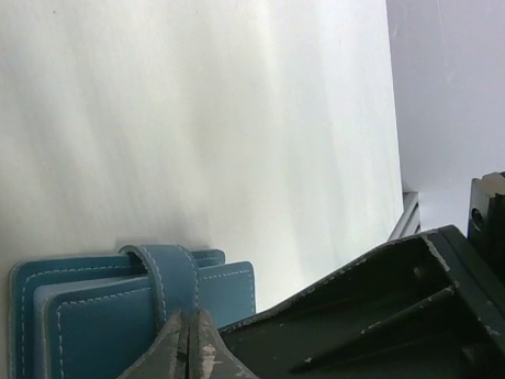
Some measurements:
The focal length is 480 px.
Prompt: I need to center on the blue wallet near x=92, y=303. Shift left or right?
Response: Left

Prompt: What's the camera's distance to the blue wallet near x=92, y=303 (inches)?
Response: 5.1 inches

